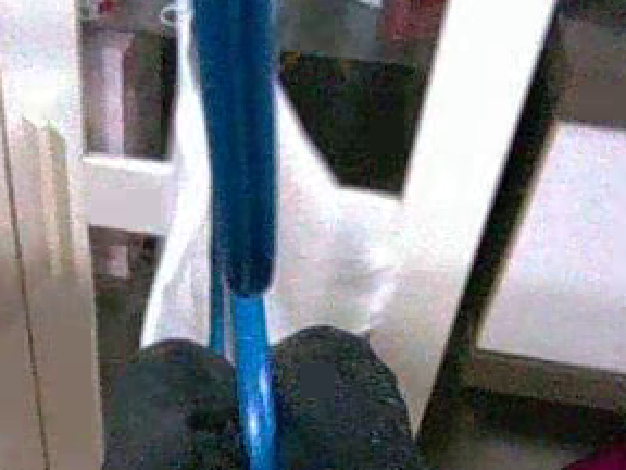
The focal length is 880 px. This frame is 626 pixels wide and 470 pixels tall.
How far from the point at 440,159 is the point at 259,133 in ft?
1.840

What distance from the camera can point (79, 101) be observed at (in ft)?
2.128

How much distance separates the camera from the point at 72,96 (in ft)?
2.124

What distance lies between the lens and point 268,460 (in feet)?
0.243

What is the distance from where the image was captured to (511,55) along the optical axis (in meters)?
0.571

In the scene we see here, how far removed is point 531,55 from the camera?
569 mm

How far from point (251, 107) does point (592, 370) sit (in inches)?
26.84

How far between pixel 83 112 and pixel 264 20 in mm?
627

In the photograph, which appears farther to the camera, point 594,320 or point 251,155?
point 594,320

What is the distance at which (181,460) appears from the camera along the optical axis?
6.9cm

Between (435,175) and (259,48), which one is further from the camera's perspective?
(435,175)

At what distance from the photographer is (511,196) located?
635mm

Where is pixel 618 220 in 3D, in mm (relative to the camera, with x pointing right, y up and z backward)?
(199, 8, -615)

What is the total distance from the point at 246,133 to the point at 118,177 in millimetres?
634

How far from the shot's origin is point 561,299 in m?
0.663

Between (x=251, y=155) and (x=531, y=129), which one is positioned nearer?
(x=251, y=155)

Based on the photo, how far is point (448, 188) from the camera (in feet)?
2.065

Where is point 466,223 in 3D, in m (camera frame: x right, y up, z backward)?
(0.106, 0.007, -0.642)

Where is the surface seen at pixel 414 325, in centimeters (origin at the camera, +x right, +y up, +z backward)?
(7.8, -7.2, -70.5)

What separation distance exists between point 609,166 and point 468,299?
15.8 centimetres
